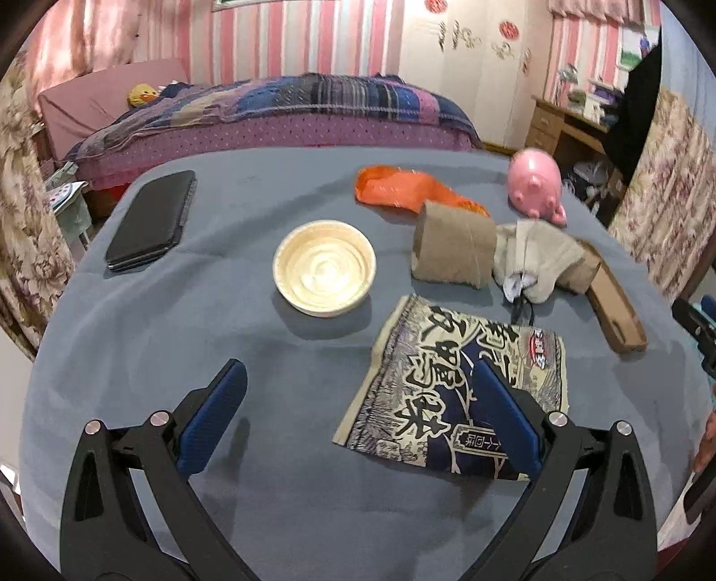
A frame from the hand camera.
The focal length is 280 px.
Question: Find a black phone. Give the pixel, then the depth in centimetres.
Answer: (152, 218), 20 centimeters

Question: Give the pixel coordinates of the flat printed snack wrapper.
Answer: (465, 379)

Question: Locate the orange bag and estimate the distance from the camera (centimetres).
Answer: (403, 190), 25 centimeters

